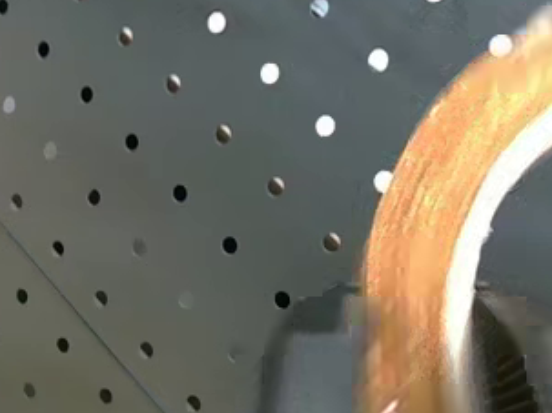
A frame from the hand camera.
**Question:** Please report the distance between the lens and the surface at (90,237).
**Answer:** approx. 24.2 cm

**Question:** What depth would a depth sensor at the camera report for the surface at (186,184)?
**Answer:** approx. 22.2 cm

**Question:** What is the Euclidean distance between the surface at (186,184) and the surface at (494,82)?
**Answer:** approx. 13.9 cm

**Question:** Range to the surface at (306,404)?
**Answer:** approx. 6.8 cm

**Question:** Relative to the surface at (551,346), how far back does the surface at (494,82) sit?
**Answer:** approx. 2.2 cm

**Question:** Can you tell how far the surface at (61,24) is from the camera?
**Answer:** approx. 24.1 cm

**Question:** Depth of the surface at (133,166) from the viewer?
**Answer:** approx. 23.0 cm

